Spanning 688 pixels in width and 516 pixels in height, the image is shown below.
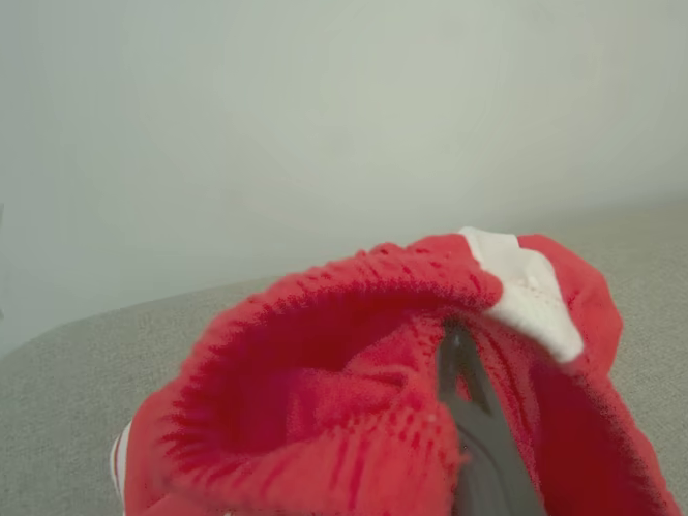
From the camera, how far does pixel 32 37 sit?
0.386 metres

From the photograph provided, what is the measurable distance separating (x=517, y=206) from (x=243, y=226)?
293 mm

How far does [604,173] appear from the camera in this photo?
55.5cm

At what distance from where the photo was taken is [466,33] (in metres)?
0.441

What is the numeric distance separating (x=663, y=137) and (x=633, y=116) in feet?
0.207

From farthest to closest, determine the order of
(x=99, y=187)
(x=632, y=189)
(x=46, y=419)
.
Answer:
(x=632, y=189) > (x=99, y=187) > (x=46, y=419)

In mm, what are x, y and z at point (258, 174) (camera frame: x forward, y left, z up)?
(469, 71, 71)

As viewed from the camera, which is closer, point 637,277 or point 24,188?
point 637,277

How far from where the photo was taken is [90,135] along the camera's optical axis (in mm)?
425

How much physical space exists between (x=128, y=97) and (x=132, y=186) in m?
0.070

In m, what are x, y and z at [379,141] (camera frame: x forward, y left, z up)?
(0.476, -0.034, 0.106)

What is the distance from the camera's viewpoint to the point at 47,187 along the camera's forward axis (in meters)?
0.438

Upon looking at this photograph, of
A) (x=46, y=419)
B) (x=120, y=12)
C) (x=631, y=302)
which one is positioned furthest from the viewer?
(x=120, y=12)

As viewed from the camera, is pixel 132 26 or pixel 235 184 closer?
pixel 132 26

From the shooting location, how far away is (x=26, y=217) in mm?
446

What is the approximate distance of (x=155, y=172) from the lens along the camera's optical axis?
45.0 centimetres

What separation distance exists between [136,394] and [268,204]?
0.819 feet

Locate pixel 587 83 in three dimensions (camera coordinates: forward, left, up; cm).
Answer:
(48.9, -24.5, 18.0)

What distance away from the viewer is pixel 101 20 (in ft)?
1.275

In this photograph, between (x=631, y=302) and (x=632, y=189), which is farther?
(x=632, y=189)

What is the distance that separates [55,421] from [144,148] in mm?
238

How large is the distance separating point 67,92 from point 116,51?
4.6 centimetres

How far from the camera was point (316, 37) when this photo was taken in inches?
16.57
